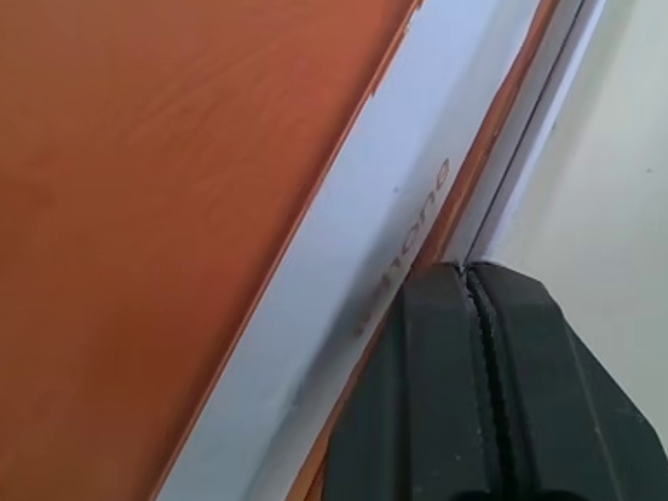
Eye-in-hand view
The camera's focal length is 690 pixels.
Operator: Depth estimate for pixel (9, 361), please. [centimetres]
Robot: ~8.6 cm.
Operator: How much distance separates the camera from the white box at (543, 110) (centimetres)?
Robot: ~11.1 cm.
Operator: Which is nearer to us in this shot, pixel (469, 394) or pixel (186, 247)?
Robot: Pixel (469, 394).
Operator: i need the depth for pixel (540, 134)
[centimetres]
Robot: ~11.2 cm.
